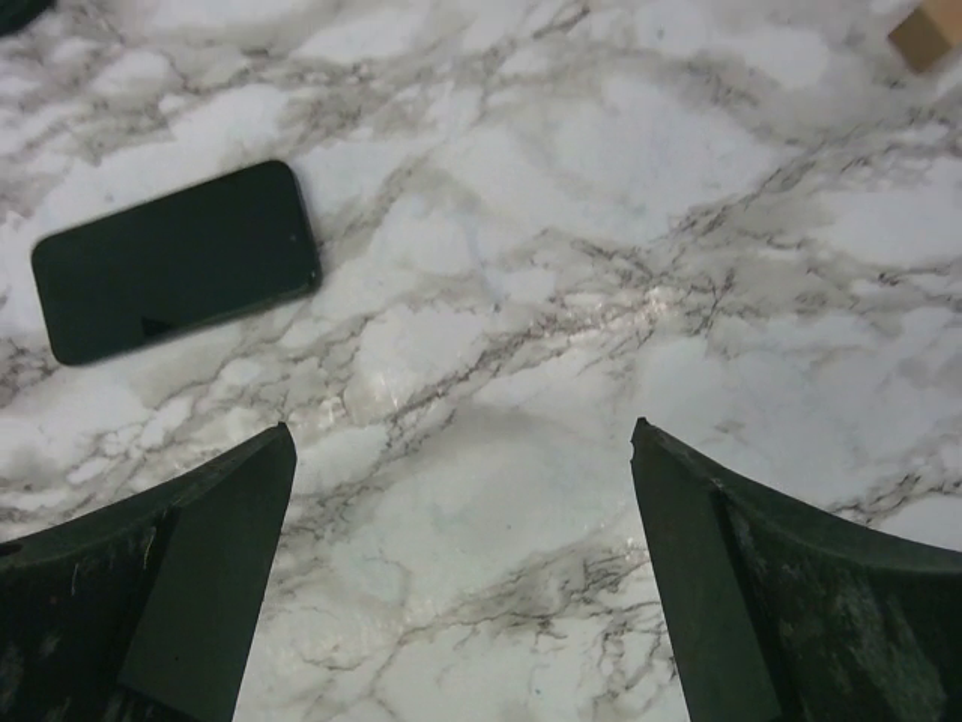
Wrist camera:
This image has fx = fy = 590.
Sweeping the gripper from the image's left edge toward its right edge, which object does it meet first, the phone or the small wooden block @ (929, 30)? Answer: the phone
For someone opposite the camera, to bring the phone closer to the small wooden block @ (929, 30), should I say move it to your left or right? Answer: left
Reading the picture upward from its lower edge, which comes last, the phone or the small wooden block @ (929, 30)? Answer: the small wooden block
